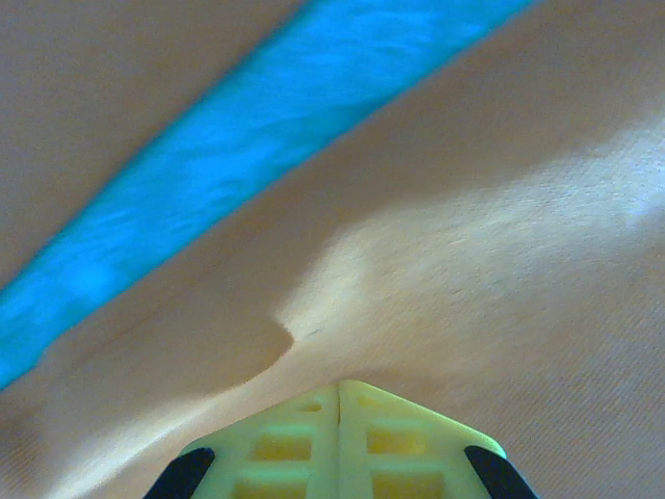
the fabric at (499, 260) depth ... 4 in
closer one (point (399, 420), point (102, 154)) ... point (399, 420)
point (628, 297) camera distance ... 4 in
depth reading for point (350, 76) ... 3 in
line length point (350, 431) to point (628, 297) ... 3 in
